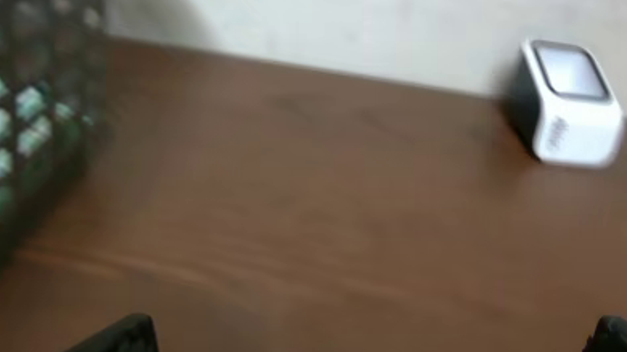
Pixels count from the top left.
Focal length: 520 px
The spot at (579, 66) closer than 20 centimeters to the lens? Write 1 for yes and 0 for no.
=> 0
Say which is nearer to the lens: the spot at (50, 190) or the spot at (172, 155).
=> The spot at (50, 190)
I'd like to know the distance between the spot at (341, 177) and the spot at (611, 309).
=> Roughly 22.4 centimeters
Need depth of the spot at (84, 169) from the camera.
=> Roughly 40.2 centimeters
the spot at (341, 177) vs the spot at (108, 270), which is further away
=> The spot at (341, 177)
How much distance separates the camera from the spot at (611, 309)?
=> Roughly 34.2 centimeters
